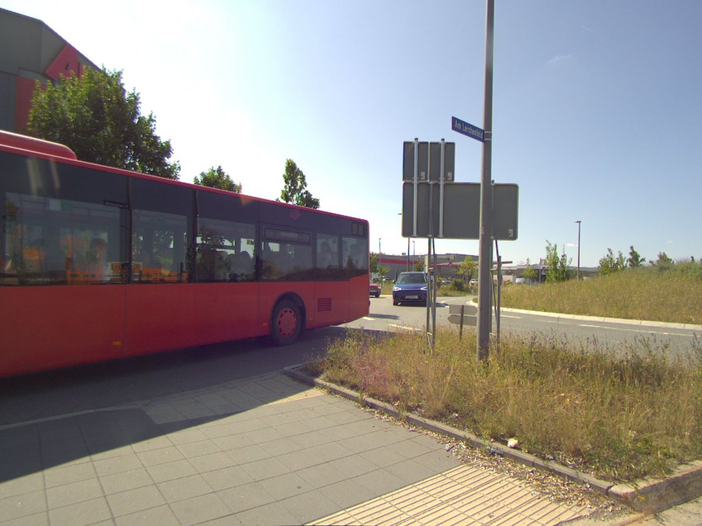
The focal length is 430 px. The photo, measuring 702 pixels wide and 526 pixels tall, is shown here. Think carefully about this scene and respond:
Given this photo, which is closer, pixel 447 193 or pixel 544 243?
pixel 447 193

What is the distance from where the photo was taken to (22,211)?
22.2ft

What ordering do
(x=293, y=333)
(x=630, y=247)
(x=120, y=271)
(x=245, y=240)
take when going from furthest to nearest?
(x=630, y=247) > (x=245, y=240) > (x=293, y=333) > (x=120, y=271)

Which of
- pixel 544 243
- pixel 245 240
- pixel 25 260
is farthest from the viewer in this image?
pixel 544 243

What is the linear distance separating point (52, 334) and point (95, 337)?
53 cm

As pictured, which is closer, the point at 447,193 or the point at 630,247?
the point at 447,193

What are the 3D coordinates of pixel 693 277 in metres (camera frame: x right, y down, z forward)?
(13.74, 0.56, 18.13)

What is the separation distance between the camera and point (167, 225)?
29.6 ft

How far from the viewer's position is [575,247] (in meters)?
42.9

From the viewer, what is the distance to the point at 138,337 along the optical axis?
19.7 feet

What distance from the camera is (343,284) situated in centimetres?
1060

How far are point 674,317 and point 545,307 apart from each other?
4139mm

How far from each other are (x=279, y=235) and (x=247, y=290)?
14.3 ft

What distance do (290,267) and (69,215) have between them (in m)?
4.12

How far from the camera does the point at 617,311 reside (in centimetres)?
1399

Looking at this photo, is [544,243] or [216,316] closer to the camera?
[216,316]

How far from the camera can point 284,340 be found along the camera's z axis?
9142 millimetres

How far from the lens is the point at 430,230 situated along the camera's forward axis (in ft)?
23.3

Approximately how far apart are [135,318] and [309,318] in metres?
4.16

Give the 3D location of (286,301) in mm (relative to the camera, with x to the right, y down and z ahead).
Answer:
(-1343, 766, 8905)

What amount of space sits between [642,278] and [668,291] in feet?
7.95

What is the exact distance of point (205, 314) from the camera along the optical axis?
7.00 metres

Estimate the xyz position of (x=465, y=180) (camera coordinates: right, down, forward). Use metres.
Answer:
(1.88, -1.30, 7.23)
